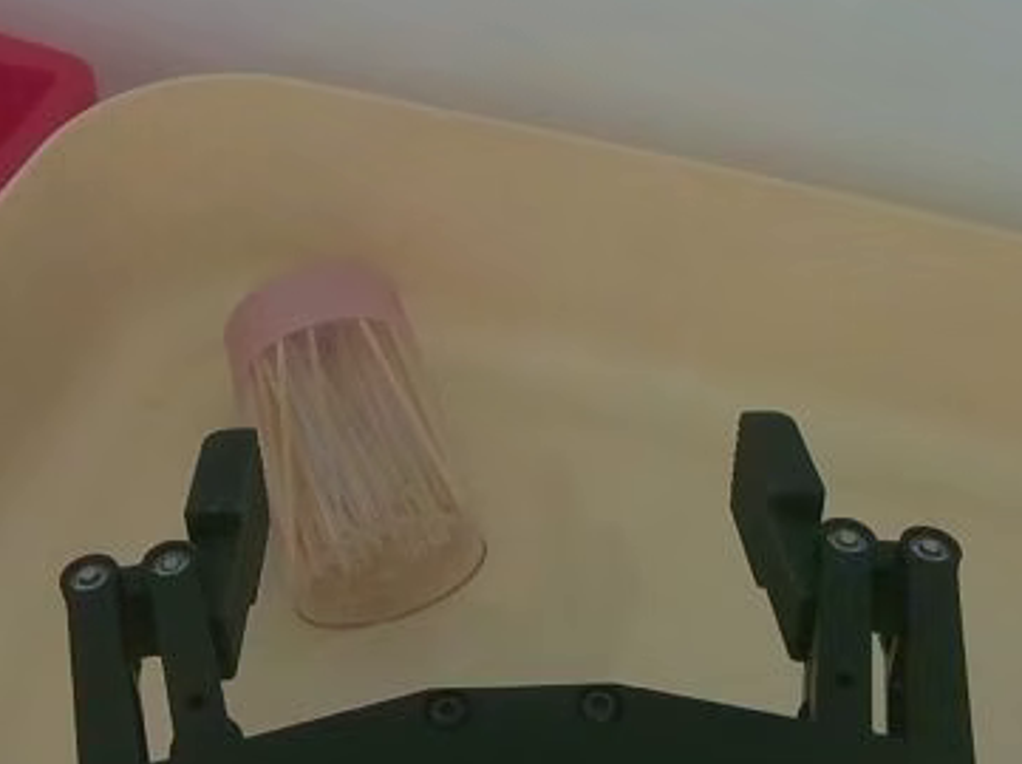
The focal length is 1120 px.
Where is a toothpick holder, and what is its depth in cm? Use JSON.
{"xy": [355, 488], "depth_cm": 25.8}
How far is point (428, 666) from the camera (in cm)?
27.2
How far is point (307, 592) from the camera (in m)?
0.260
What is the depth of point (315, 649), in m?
0.272
